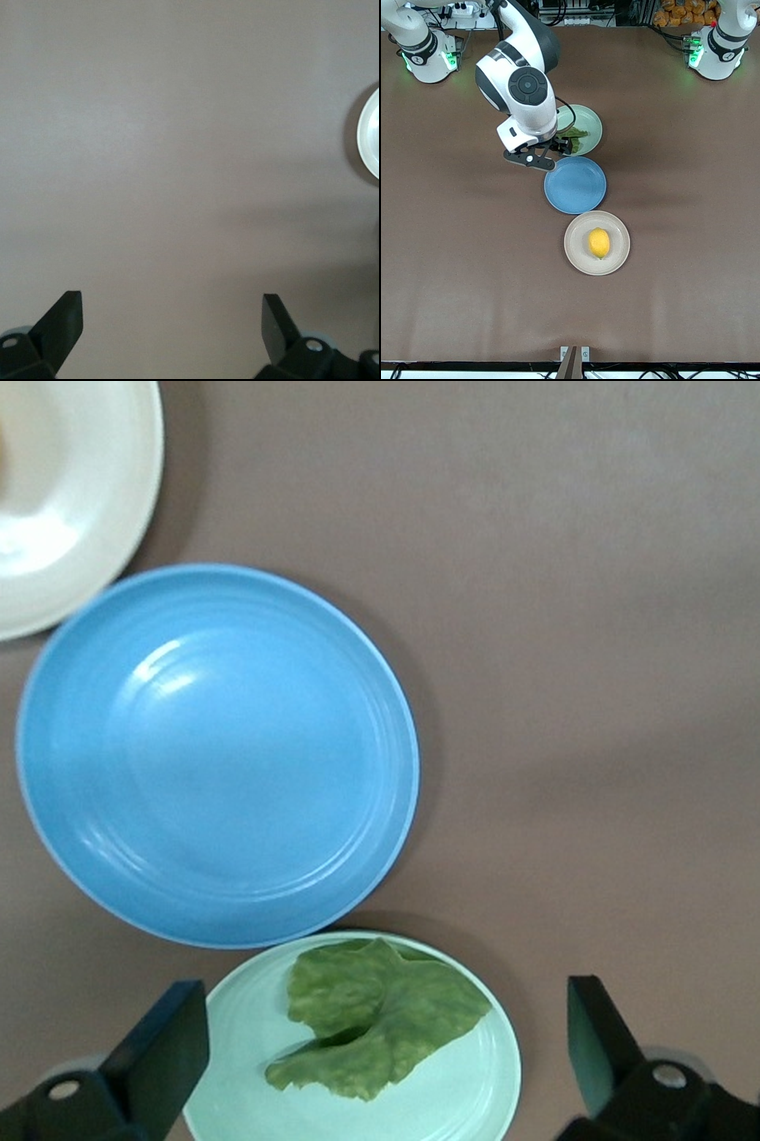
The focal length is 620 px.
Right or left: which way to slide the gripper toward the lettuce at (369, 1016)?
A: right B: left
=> B
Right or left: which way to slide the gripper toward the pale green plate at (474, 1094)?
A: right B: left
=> A
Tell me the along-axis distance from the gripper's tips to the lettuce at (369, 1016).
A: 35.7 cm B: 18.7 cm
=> B
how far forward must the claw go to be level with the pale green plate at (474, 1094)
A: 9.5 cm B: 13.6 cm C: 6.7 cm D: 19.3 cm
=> D
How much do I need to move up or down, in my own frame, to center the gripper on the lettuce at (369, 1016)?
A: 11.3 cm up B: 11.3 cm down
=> B
